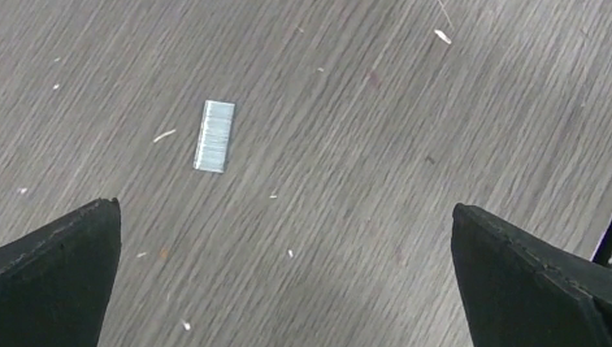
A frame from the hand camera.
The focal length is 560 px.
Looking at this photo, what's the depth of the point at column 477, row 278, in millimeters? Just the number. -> 130
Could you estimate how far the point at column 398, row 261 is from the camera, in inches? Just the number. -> 9
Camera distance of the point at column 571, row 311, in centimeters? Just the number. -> 9
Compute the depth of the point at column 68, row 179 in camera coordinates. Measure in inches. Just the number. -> 9
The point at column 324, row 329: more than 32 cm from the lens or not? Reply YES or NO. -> NO
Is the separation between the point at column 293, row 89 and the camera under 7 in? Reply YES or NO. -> NO
